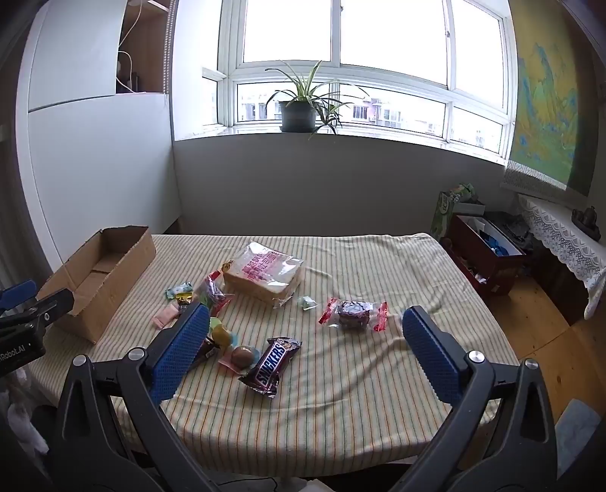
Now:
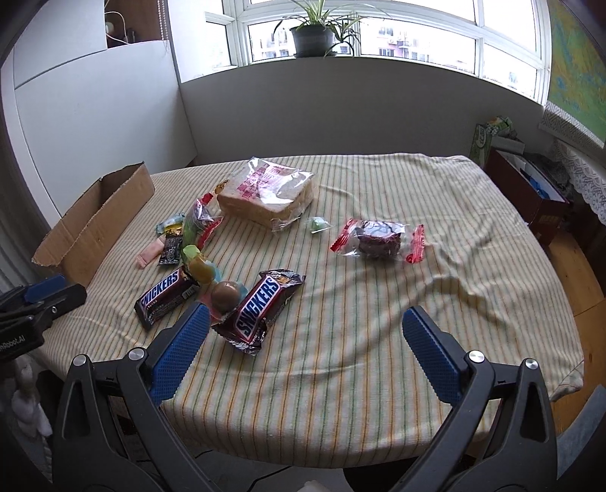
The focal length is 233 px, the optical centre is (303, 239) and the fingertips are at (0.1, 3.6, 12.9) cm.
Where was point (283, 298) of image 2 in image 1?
[287, 358]
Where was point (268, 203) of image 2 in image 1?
[269, 285]
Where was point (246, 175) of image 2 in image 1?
[248, 259]
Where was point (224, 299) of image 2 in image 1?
[243, 359]
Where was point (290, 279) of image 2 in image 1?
[291, 345]
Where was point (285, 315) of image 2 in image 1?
[290, 369]
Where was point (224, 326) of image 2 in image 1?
[246, 378]
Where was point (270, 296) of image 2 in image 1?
[280, 357]
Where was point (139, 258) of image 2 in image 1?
[156, 320]
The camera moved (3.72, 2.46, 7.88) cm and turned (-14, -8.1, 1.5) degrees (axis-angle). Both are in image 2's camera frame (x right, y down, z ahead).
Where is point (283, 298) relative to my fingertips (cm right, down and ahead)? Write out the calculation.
In image 1: (287, 358)
Lens distortion: small
Without the rotation = (287, 358) rotated by (14, 8.1, -1.5) degrees = (322, 293)
Disparity in x = 322 − 283 = 39 px
Pixels from centre = 322 − 303 = 19 px
Depth = (focal length × move right − pixels from centre × move ahead) ÷ disparity = (233 × 3.72 − 19 × 7.88) ÷ 39 = (866.76 − 149.72) ÷ 39 = 717.04 ÷ 39 = 18.4 cm
Right of the camera = (x − centre x) × depth ÷ focal length = (283 − 303) × 18.4 ÷ 233 = -1.6 cm
Down from the camera = (y − centre y) × depth ÷ focal length = (298 − 239) × 18.4 ÷ 233 = 4.7 cm
From the fingertips = (right, down, depth) − fingertips = (-1.6, 4.7, 18.4) − (0.1, 3.6, 12.9) = (-1.7, 1.1, 5.5) cm
Would closing now pinch that exact spot? no
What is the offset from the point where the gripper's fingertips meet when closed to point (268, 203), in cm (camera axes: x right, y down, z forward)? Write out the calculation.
In image 1: (269, 285)
Lens distortion: small
Without the rotation = (269, 285) rotated by (14, 8.1, -1.5) degrees = (303, 228)
Disparity in x = 303 − 268 = 35 px
Pixels from centre = 303 − 303 = 0 px
Depth = (focal length × move right − pixels from centre × move ahead) ÷ disparity = (233 × 3.72 − 0 × 7.88) ÷ 35 = (866.76 − 0) ÷ 35 = 866.76 ÷ 35 = 24.8 cm
Right of the camera = (x − centre x) × depth ÷ focal length = (268 − 303) × 24.8 ÷ 233 = -3.7 cm
Down from the camera = (y − centre y) × depth ÷ focal length = (203 − 239) × 24.8 ÷ 233 = -3.8 cm
From the fingertips = (right, down, depth) − fingertips = (-3.7, -3.8, 24.8) − (0.1, 3.6, 12.9) = (-3.8, -7.4, 11.9) cm
Would closing now pinch that exact spot? no
